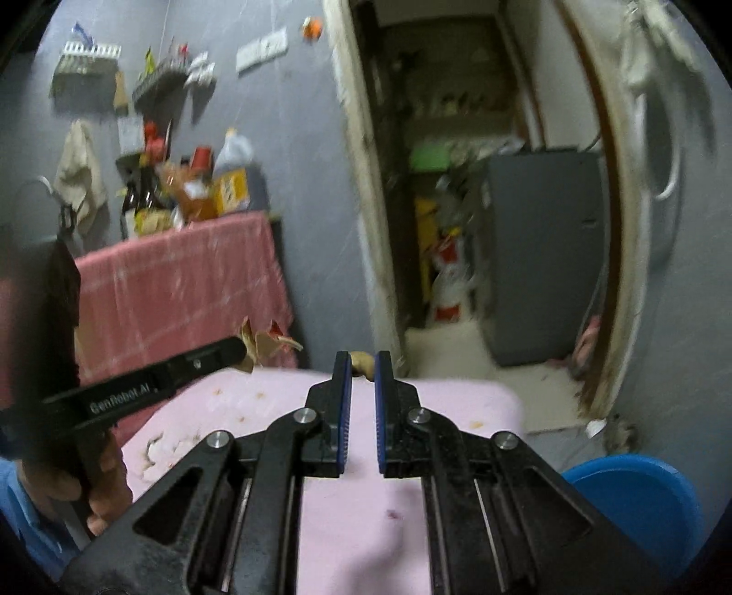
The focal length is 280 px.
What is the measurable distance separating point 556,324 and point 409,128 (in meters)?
1.47

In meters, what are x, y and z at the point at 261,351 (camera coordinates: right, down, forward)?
(-0.064, 0.039, 0.171)

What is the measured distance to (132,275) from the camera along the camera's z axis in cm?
30.5

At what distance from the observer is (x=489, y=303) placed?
1114 mm

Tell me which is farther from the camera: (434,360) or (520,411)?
(434,360)

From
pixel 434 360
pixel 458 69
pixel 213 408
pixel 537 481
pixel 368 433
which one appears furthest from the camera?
pixel 458 69

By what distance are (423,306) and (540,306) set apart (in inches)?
28.13

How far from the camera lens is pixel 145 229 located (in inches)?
21.01

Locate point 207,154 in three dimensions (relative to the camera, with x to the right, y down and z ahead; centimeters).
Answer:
(-45.1, -40.1, 66.5)

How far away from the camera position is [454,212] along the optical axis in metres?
1.50

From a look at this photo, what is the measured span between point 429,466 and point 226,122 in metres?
0.90

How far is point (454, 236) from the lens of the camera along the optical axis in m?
1.51

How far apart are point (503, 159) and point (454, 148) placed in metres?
0.91

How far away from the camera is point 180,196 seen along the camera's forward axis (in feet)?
1.86

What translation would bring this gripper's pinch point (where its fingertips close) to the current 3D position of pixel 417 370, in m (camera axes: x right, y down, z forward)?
(0.256, 0.324, 1.081)

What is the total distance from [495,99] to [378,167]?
4.895ft

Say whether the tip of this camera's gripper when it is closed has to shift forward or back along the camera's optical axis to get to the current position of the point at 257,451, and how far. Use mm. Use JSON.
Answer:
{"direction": "back", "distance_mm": 63}

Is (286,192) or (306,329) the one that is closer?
(286,192)

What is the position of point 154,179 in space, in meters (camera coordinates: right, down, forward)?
(-0.595, -0.320, 0.603)

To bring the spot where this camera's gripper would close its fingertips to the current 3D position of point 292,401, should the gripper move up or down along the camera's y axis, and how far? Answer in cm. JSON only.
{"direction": "down", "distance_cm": 10.7}

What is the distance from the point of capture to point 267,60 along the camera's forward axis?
1.816ft

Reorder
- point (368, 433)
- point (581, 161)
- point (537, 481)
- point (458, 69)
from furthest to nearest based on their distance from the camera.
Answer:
point (458, 69) > point (581, 161) > point (368, 433) > point (537, 481)

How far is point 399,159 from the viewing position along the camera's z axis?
54.07 inches

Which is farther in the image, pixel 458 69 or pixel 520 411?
pixel 458 69

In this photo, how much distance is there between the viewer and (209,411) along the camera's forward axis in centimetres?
31.0

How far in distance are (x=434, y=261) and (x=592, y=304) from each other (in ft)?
2.94

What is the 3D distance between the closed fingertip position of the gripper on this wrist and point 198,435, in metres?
0.28
